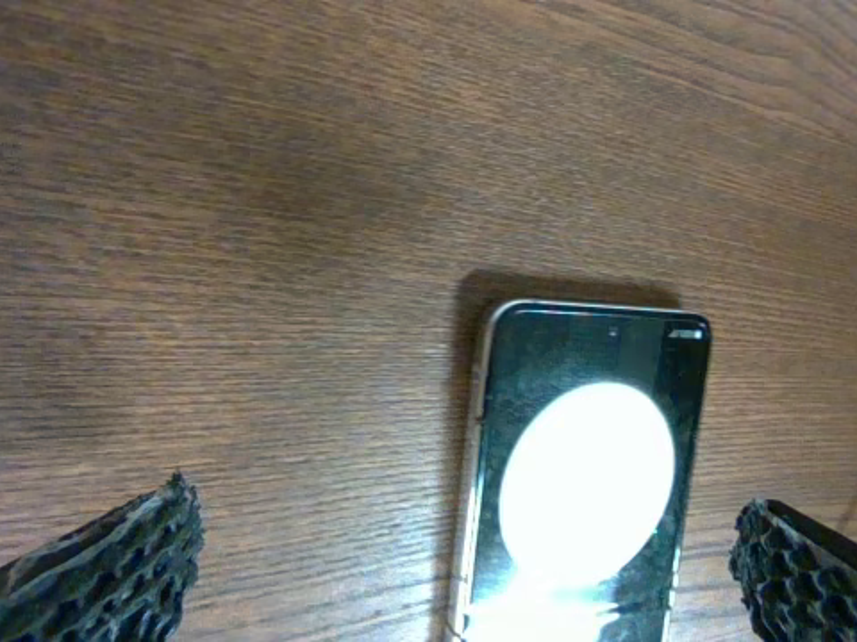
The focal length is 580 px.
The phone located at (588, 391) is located 62 mm from the end effector's fingertips.
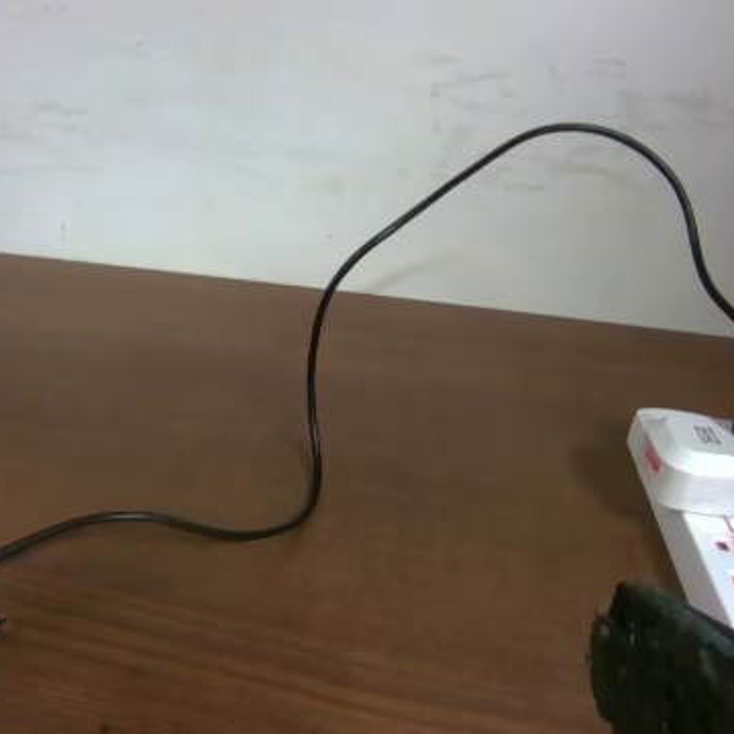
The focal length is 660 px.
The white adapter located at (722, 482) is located 311 mm from the end effector's fingertips.
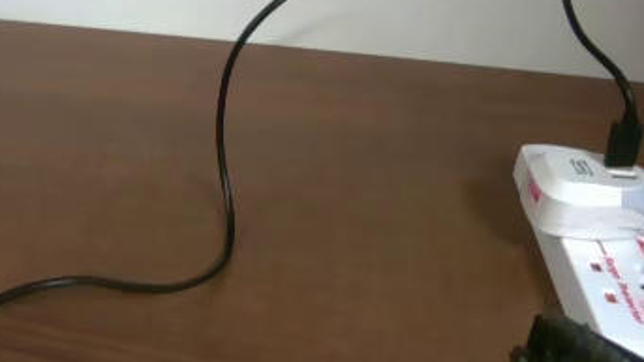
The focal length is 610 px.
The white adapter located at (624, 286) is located 297 mm from the end effector's fingertips.
